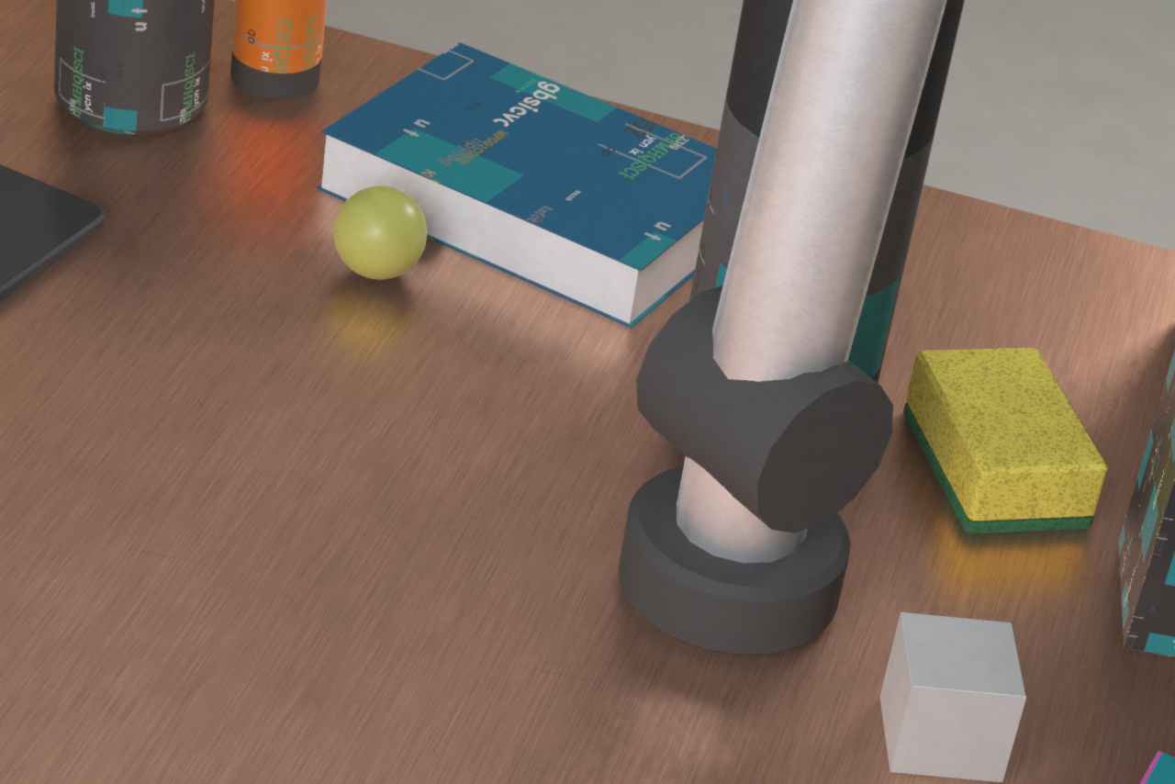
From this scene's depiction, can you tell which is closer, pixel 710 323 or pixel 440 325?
pixel 710 323

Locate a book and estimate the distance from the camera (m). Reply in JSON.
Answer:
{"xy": [533, 179], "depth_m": 1.407}

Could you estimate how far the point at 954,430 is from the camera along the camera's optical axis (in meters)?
1.29

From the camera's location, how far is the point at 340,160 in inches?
56.01

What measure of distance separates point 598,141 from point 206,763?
0.45 m

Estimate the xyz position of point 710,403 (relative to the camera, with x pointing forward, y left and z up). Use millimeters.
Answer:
(1146, -47, -4)

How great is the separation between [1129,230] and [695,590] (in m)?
1.64

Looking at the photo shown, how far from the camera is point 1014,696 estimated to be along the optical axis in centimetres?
112.3

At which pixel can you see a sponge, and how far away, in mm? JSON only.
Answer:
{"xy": [1004, 441], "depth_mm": 1276}

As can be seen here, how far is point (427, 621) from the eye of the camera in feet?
3.88

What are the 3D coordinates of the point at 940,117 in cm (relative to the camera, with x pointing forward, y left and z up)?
(285.6, -33.7, 26.2)

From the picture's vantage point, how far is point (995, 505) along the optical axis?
126.9 centimetres

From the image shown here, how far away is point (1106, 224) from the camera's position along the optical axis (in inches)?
107.56

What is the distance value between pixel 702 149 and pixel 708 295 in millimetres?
293

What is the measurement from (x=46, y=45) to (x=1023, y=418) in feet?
1.79

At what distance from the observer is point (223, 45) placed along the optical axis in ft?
5.05

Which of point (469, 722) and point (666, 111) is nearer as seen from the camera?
point (469, 722)

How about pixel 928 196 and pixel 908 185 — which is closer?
pixel 908 185

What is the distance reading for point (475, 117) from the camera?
1448 millimetres
